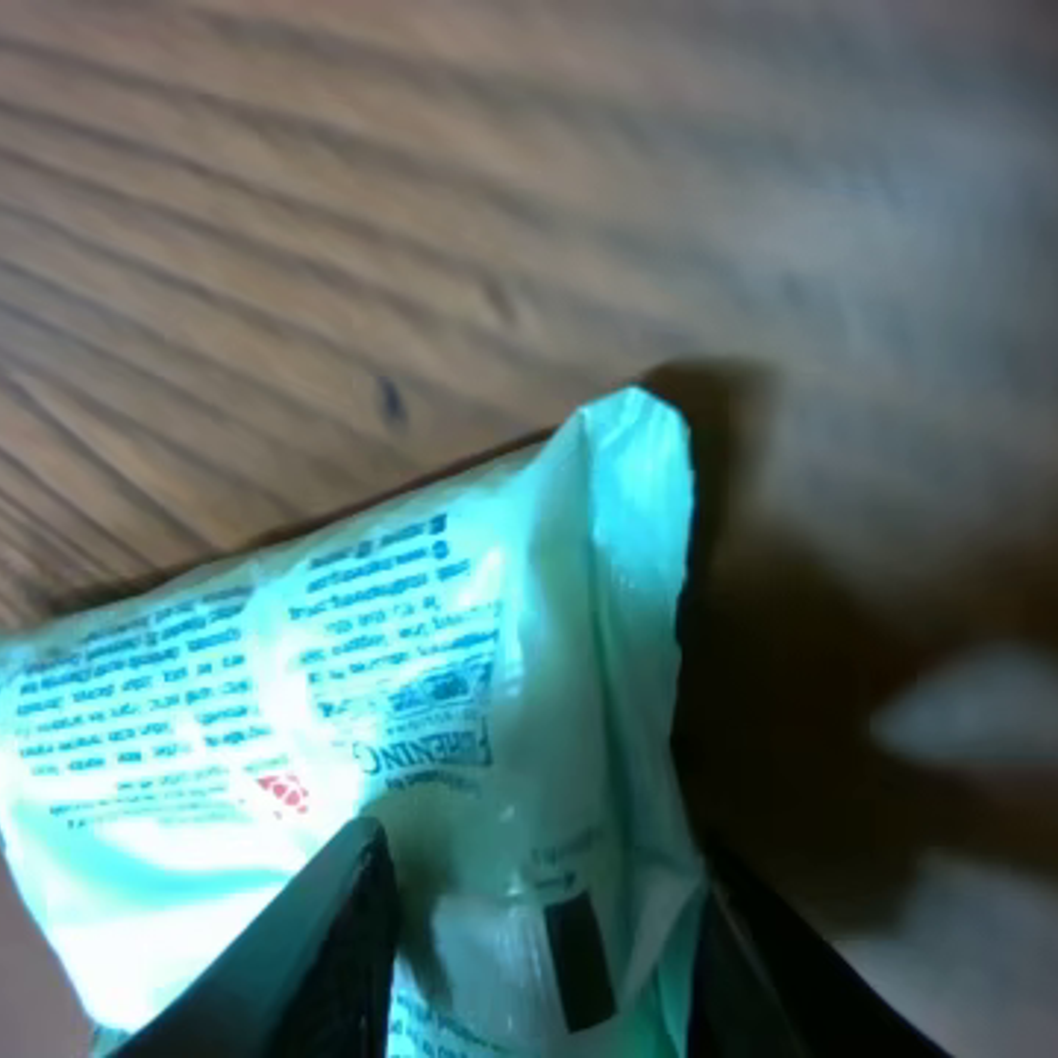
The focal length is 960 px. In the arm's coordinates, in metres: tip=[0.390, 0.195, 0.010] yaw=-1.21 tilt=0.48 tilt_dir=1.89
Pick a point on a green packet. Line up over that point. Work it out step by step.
Green packet: pixel (407, 671)
Going straight down, the gripper lands at: (530, 874)
Offset right in the picture ≈ -0.012 m
Offset up in the picture ≈ 0.022 m
Picture right, in the arm's axes = (cos(yaw), sin(yaw)) = (cos(-1.21), sin(-1.21)) = (0.353, -0.936)
Picture up, in the arm's axes = (-sin(yaw), cos(yaw)) = (0.936, 0.353)
Move = offset right * picture right + offset up * picture up = -0.012 * (0.353, -0.936) + 0.022 * (0.936, 0.353) = (0.016, 0.019) m
New position = tip + move = (0.390, 0.195) + (0.016, 0.019) = (0.406, 0.214) m
Length of the move = sqrt(0.016^2 + 0.019^2) = 0.025 m
Already lined up (within 0.02 m)? 0.025 >= 0.02, so no
